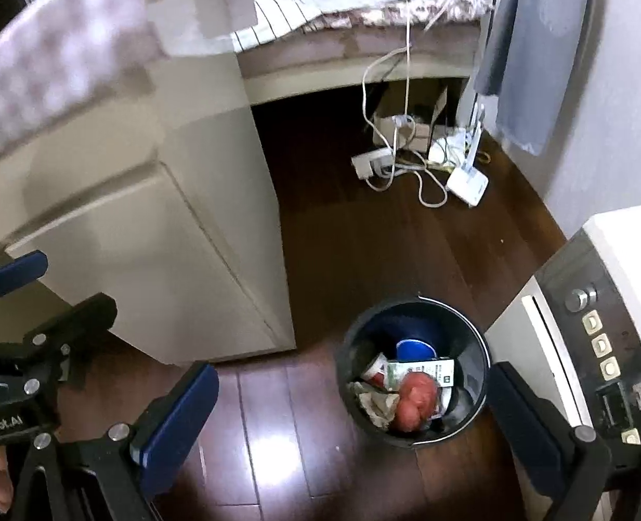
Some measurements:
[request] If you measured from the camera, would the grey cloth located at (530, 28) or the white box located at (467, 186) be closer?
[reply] grey cloth
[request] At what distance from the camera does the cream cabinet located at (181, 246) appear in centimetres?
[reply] 32.6
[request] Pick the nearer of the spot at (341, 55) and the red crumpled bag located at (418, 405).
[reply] red crumpled bag located at (418, 405)
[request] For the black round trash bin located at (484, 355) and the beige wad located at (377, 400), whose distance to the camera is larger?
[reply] beige wad
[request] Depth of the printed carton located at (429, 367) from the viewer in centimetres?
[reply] 51.3
